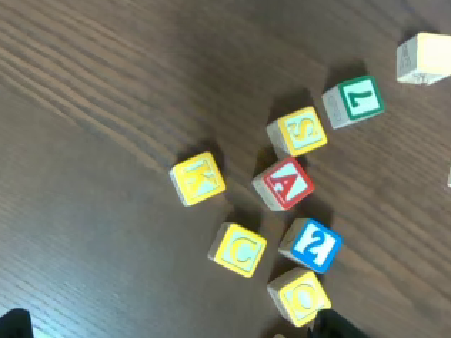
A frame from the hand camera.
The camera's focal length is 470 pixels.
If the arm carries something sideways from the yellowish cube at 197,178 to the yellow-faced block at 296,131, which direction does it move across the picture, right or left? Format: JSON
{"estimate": "right"}
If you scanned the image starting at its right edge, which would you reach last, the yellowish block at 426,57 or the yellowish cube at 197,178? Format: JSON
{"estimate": "the yellowish cube"}
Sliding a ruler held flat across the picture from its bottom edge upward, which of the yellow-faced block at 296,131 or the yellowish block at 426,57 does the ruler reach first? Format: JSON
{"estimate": "the yellow-faced block"}
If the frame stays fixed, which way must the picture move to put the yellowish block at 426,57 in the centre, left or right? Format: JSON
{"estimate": "left"}
